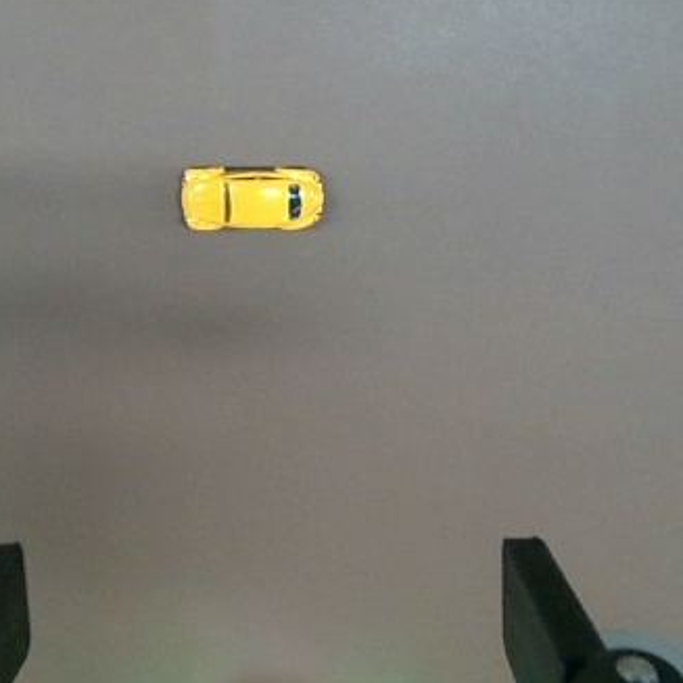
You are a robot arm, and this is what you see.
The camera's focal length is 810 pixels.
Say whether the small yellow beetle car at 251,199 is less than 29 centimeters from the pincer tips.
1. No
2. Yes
1.
